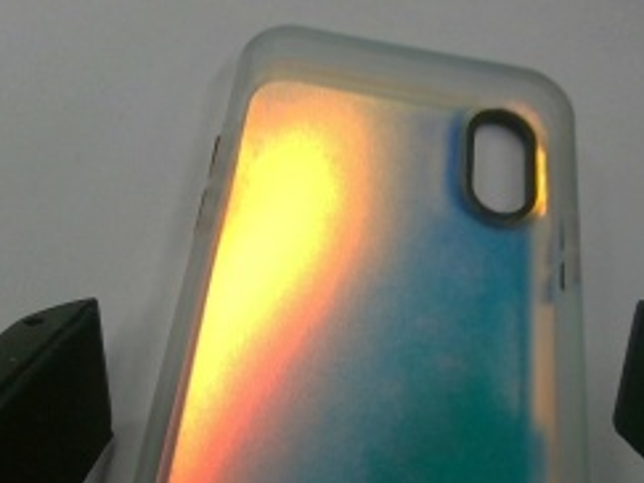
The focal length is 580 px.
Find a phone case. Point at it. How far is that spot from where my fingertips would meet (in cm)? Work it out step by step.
Where the fingertips would meet: pixel (353, 328), depth: about 11.2 cm
Phone case: pixel (377, 399), depth: about 10.8 cm
Forward = object depth - fingertip depth = 10.8 - 11.2 = -0.4 cm
Right of the fingertips: about 0.4 cm
Down from the fingertips: about 1.3 cm
Straight-line distance = sqrt(forward^2 + right^2 + down^2) = sqrt((-0.4)^2 + 0.4^2 + 1.3^2) = 1.4 cm
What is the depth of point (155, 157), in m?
0.123
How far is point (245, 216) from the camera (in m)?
0.120
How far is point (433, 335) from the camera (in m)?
0.114
